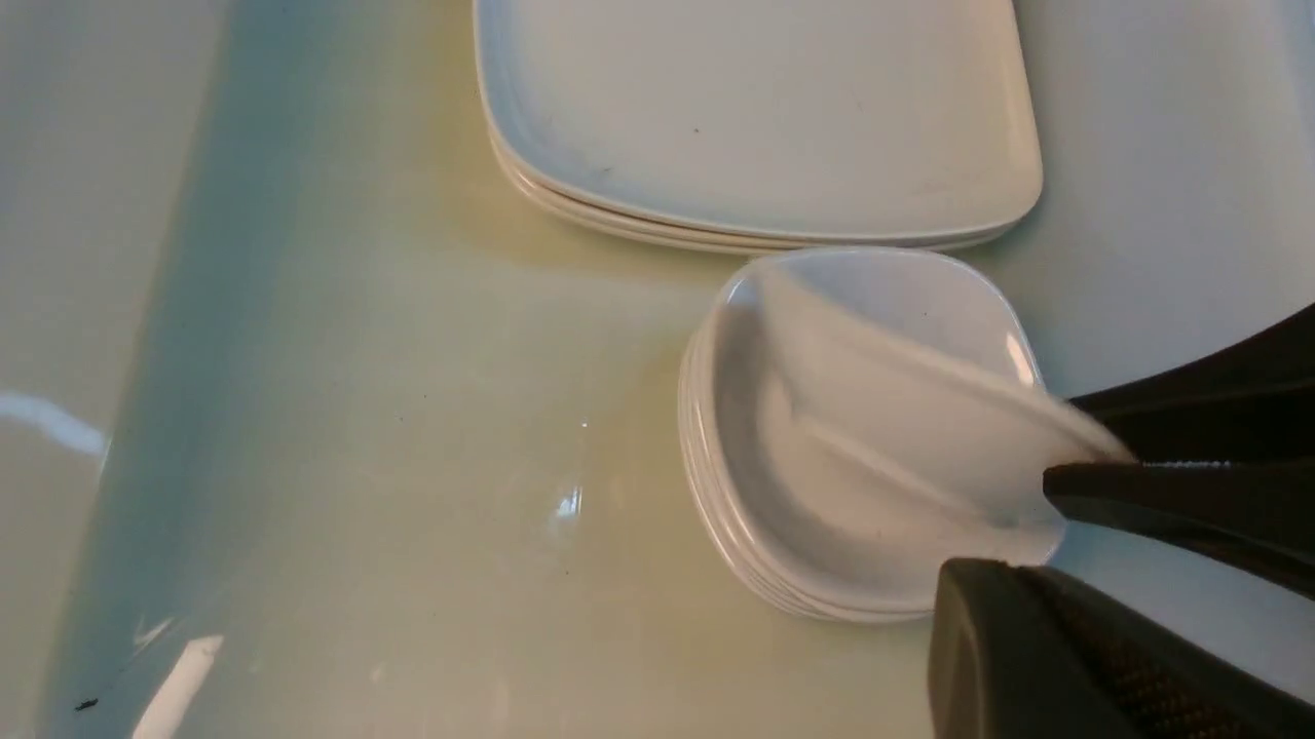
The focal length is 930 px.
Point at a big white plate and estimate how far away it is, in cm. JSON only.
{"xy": [796, 119], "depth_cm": 38.6}
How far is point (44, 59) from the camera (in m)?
0.349
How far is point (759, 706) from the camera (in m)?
0.329
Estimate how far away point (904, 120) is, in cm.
39.6
